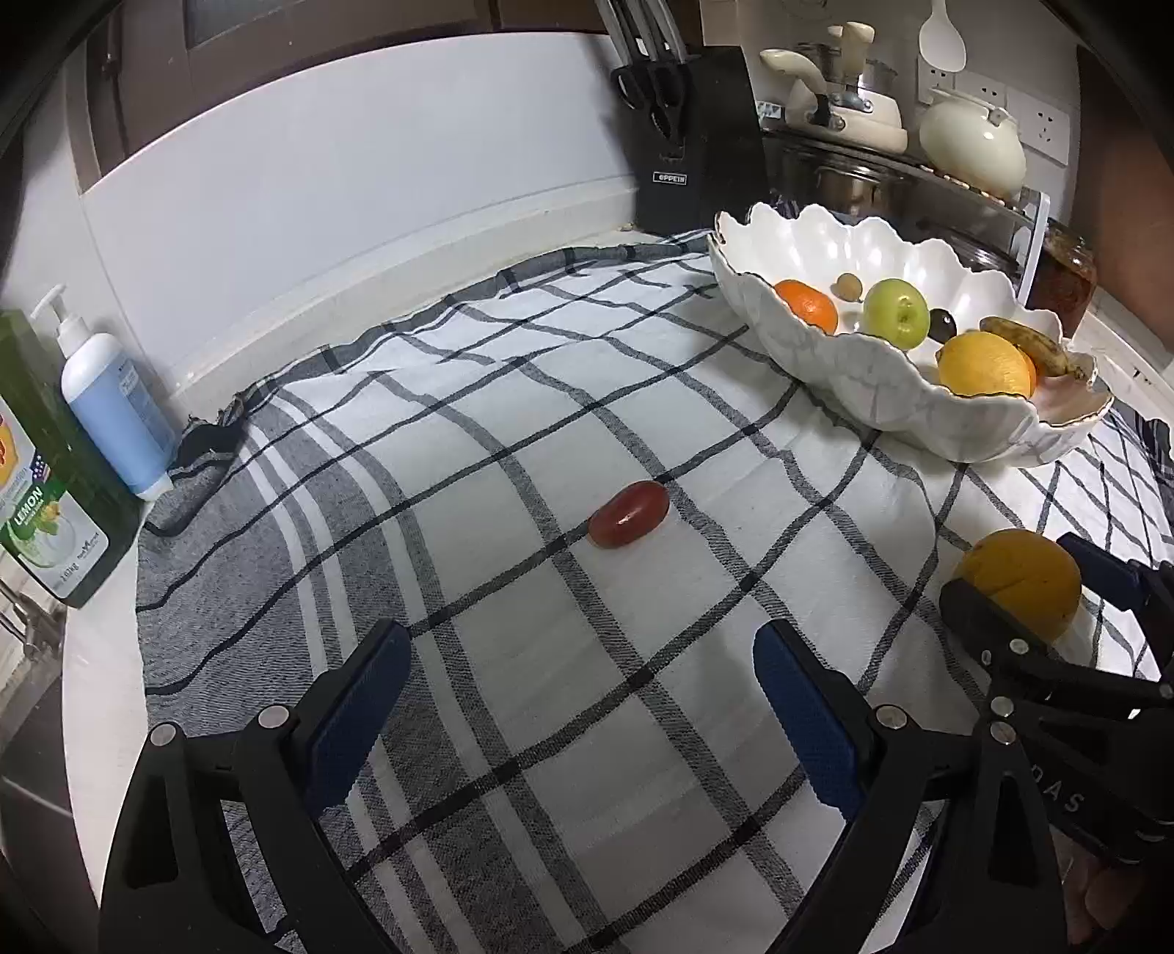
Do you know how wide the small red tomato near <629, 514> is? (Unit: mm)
19 mm
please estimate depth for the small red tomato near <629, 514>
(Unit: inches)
6.5 in
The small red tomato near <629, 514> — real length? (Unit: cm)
3.5 cm
